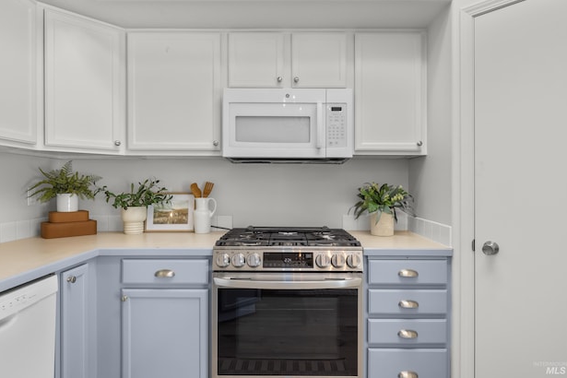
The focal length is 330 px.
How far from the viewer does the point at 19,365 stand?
1.21m

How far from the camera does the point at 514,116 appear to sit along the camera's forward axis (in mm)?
1559

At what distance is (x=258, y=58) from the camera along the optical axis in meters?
2.09

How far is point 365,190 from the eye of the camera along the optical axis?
87.9 inches

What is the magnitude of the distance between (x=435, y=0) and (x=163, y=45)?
1.61 m

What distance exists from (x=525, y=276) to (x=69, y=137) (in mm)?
2466

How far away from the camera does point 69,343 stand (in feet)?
5.17

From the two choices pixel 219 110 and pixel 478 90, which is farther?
pixel 219 110

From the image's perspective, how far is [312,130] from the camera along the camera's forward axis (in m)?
2.03

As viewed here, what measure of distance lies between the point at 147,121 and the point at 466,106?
1.85 metres

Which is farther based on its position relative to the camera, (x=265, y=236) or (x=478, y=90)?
(x=265, y=236)

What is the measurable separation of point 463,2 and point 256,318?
1976 mm

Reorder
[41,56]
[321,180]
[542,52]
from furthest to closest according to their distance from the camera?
[321,180] → [41,56] → [542,52]

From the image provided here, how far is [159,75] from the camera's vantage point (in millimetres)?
2100

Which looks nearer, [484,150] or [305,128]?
[484,150]

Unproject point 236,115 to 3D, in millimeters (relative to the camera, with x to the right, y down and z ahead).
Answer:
(-285, -444, 2029)

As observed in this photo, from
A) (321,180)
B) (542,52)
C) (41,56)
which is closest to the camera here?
(542,52)

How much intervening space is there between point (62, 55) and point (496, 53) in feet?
7.48

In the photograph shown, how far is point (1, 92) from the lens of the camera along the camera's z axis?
1.57 m

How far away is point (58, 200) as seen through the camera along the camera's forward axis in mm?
2155

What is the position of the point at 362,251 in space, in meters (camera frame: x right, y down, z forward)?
(0.42, 0.33, 1.76)

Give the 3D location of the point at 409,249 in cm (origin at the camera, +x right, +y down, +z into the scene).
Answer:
(66, 32, 175)

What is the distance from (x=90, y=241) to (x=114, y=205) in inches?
12.9
